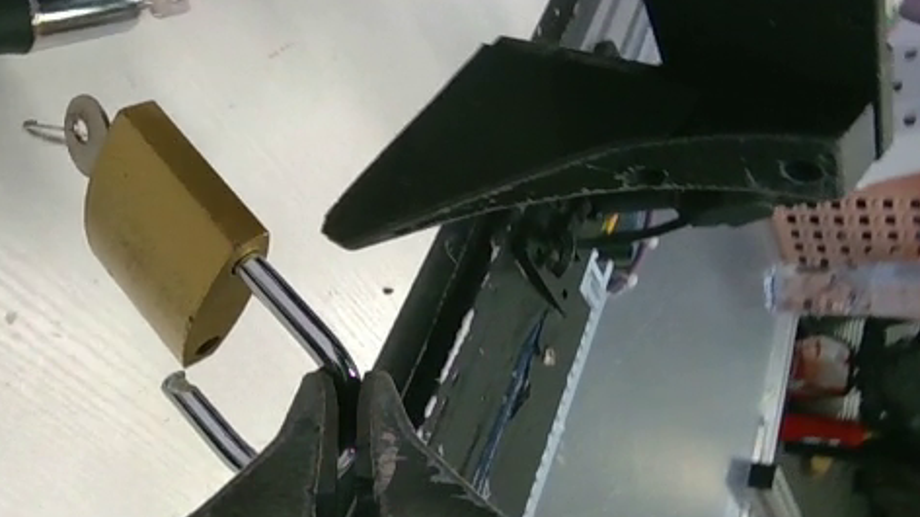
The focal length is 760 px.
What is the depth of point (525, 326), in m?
0.46
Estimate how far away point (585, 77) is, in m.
0.19
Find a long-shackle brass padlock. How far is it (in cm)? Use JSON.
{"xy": [168, 227], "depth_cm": 15.0}
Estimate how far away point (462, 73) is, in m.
0.21
